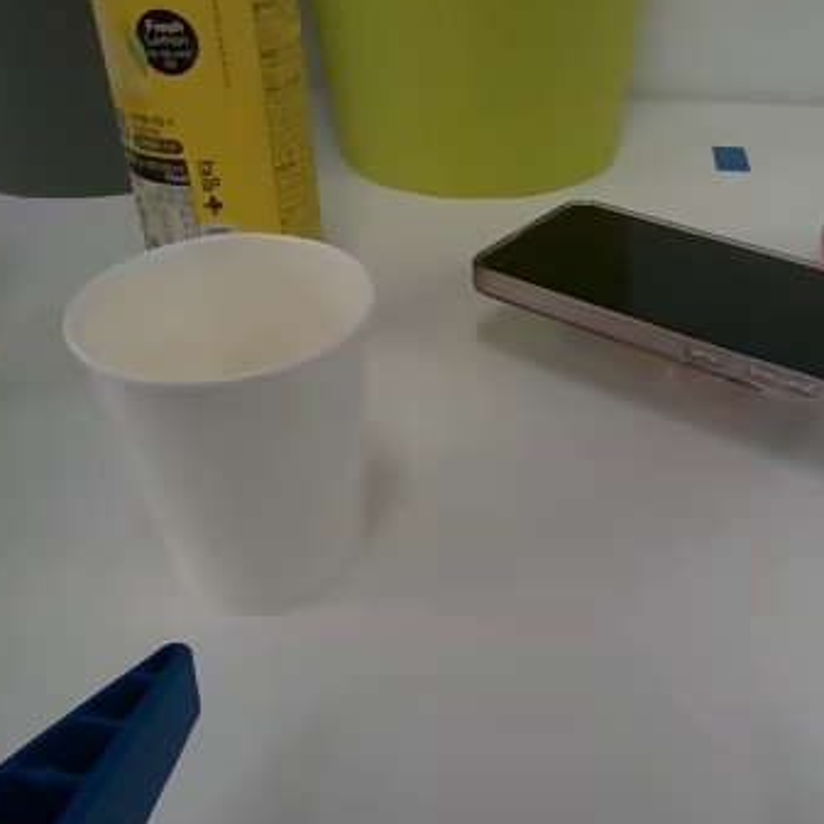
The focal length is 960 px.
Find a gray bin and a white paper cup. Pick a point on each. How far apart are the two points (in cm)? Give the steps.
Gray bin: at (40, 101), depth ≈ 44.0 cm
White paper cup: at (238, 399), depth ≈ 20.5 cm
Difference across the image ≈ 21.6 cm
Depth difference = 44.0 − 20.5 = 23.5 cm
Total distance = √(difference across the image² + depth difference²) = √(21.6² + 23.5²) = 31.9 cm
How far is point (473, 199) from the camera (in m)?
0.490
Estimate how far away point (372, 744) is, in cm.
22.5
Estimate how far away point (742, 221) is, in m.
0.477
